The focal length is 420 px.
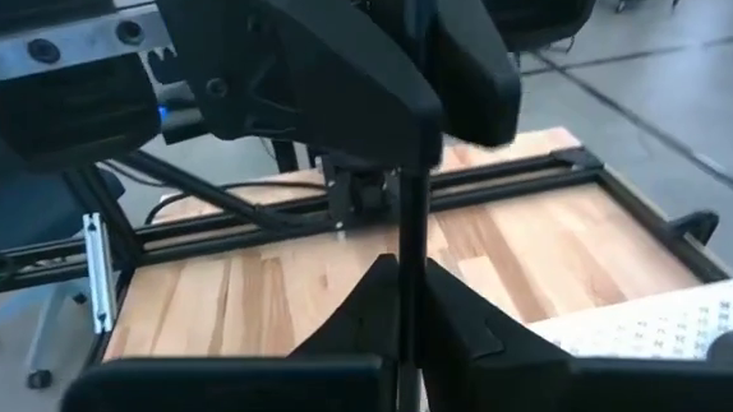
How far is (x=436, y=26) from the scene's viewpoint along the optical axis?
0.079m

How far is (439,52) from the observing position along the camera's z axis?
3.20 inches

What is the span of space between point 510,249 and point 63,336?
169.0 cm

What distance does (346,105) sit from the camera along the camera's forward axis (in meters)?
0.086

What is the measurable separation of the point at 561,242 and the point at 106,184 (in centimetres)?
62.3

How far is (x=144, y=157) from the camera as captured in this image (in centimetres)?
52.9

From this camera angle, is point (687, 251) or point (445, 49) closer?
point (445, 49)

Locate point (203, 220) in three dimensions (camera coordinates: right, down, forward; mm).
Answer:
(-261, 22, 668)

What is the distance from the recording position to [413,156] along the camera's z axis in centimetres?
7.8

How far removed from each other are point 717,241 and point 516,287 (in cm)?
162.8

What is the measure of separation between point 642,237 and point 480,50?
600mm

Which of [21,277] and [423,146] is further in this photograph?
[21,277]

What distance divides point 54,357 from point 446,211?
156.6 cm

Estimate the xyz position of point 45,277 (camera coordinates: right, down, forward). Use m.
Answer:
(-0.476, 0.106, 0.613)

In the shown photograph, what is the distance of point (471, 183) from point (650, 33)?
3604 millimetres

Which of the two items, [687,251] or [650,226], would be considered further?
[650,226]

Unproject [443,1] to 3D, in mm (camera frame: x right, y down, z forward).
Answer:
(15, -39, 78)

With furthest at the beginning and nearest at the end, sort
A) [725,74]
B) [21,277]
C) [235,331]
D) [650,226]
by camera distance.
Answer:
[725,74] > [21,277] > [650,226] > [235,331]

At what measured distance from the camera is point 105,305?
551 millimetres

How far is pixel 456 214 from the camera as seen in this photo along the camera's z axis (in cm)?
63.4

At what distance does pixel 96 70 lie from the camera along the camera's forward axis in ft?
0.460

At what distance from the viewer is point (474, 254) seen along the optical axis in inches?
22.36

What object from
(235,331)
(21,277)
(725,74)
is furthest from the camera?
(725,74)
